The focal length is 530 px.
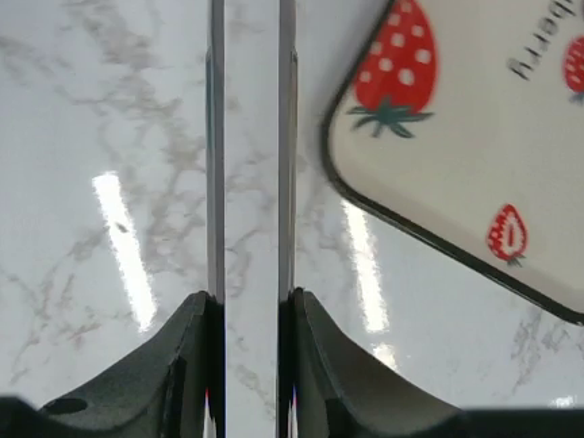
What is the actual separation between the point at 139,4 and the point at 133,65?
36 mm

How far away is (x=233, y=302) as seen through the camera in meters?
0.362

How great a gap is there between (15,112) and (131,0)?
0.099 meters

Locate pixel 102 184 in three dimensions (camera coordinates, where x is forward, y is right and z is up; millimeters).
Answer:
(334, -122, 22)

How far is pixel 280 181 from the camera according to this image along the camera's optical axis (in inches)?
13.76

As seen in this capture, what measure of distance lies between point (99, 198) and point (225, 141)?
0.089 metres

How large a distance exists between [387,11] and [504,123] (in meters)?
0.112

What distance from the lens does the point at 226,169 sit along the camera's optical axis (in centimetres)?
34.4

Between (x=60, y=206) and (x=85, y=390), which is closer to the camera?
(x=85, y=390)

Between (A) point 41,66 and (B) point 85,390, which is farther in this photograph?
(A) point 41,66

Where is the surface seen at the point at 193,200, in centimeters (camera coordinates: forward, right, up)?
(34.5, -6.4, 1.2)

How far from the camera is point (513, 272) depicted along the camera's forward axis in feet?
1.259

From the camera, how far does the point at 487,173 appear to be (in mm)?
369

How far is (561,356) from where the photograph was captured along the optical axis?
410 mm

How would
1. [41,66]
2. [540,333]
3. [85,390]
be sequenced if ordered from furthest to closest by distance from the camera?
[540,333]
[41,66]
[85,390]

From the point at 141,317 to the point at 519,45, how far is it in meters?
0.308

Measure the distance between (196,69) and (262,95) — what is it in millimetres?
44

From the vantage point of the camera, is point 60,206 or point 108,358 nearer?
point 60,206

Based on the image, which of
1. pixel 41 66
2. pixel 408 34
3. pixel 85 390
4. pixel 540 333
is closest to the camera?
pixel 85 390

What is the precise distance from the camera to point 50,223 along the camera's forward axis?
0.333 metres

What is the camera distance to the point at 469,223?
37.4cm

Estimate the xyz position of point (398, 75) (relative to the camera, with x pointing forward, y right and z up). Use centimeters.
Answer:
(34.7, 6.7, 9.2)

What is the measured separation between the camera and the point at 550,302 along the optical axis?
382 mm
